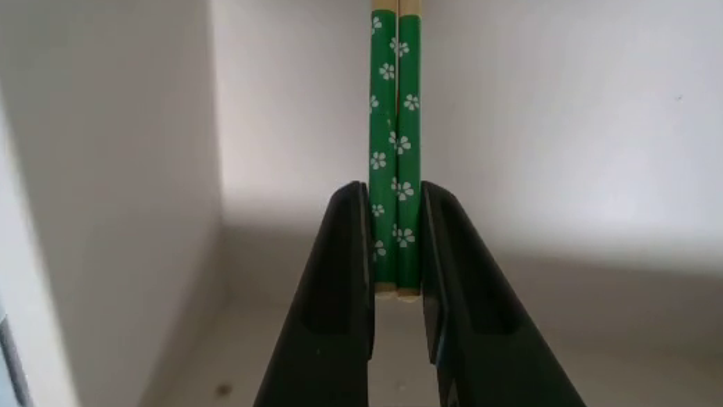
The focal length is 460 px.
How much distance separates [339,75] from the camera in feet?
0.802

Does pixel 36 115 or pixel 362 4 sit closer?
pixel 36 115

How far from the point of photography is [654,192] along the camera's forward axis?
253 mm

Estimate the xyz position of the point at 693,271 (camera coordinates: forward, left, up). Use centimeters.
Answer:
(26.3, -19.2, -3.9)

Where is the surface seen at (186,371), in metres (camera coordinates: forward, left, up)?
(0.229, 0.089, -0.085)

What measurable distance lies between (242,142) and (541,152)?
169 millimetres

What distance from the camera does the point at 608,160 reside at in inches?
9.81

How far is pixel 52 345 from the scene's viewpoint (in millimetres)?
149

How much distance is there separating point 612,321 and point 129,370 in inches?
10.52

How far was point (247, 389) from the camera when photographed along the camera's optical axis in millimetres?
221

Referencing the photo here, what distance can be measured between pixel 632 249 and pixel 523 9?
0.151 metres

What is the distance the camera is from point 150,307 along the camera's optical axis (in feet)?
0.670

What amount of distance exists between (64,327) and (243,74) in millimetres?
152

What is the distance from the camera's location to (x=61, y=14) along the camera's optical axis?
139 millimetres

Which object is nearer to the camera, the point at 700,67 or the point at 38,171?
the point at 38,171

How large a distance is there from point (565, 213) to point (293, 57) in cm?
17.6

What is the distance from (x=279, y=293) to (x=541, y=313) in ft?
0.541

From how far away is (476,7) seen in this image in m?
0.224

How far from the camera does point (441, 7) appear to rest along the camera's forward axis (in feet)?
0.740

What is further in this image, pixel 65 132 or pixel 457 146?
pixel 457 146

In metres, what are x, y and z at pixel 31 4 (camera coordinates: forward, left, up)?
(0.128, 0.093, 0.056)
